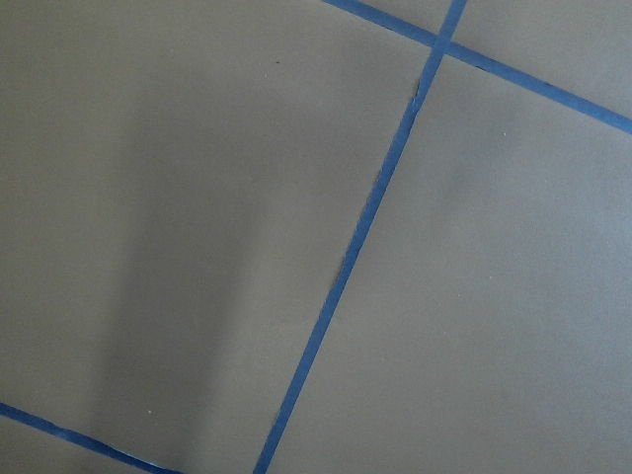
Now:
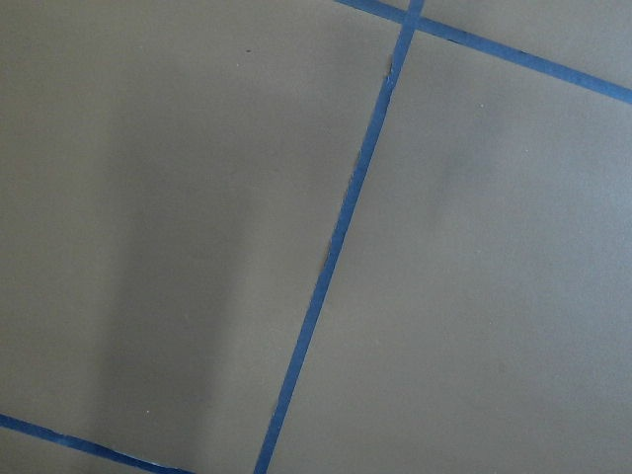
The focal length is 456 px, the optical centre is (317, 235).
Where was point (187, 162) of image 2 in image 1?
[208, 168]
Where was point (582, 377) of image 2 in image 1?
[582, 410]
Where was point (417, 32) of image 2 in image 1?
[446, 56]
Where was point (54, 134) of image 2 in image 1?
[79, 130]
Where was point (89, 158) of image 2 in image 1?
[111, 156]
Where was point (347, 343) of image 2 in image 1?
[352, 358]
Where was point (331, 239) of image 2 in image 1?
[345, 254]
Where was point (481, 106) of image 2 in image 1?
[504, 134]
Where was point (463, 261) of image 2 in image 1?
[474, 286]
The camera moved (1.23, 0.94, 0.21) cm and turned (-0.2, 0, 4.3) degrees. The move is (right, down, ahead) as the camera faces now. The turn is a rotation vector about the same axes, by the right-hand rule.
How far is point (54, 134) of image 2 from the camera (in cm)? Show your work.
In image 1: (79, 130)
Lens distortion: small
Corrected for the turn = (79, 130) rotated by (0.2, 0, -4.3) degrees = (72, 146)
Disparity in x = 72 - 54 = 18 px
Pixels from centre = 72 - 317 = -245 px
Depth = (focal length * move right - pixels from centre * move ahead) / disparity = (456 * 1.23 - (-245) * 0.21) / 18 = (560.88 - (-51.45)) / 18 = 612.33 / 18 = 34.0 cm
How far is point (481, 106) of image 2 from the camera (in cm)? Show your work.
In image 1: (504, 134)
Lens distortion: small
Corrected for the turn = (504, 134) rotated by (0.2, 0, -4.3) degrees = (496, 119)
Disparity in x = 496 - 481 = 15 px
Pixels from centre = 496 - 317 = 179 px
Depth = (focal length * move right - pixels from centre * move ahead) / disparity = (456 * 1.23 - 179 * 0.21) / 15 = (560.88 - 37.59) / 15 = 523.29 / 15 = 34.9 cm
